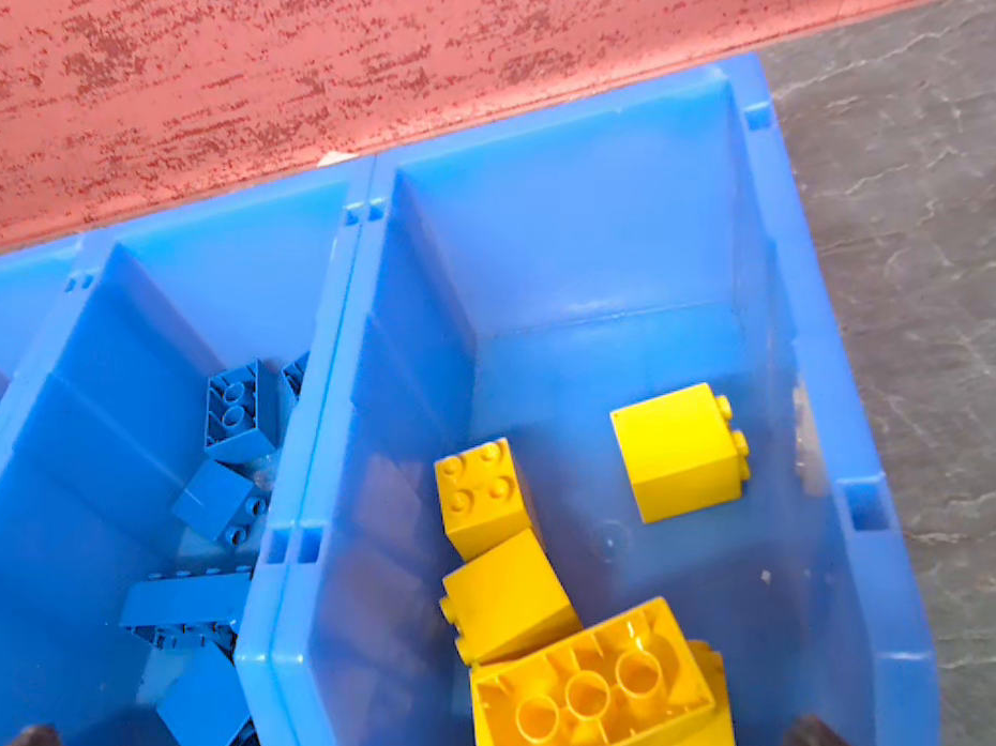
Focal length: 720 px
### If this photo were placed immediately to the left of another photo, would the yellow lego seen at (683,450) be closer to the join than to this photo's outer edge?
yes

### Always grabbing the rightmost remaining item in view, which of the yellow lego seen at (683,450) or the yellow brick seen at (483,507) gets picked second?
the yellow brick

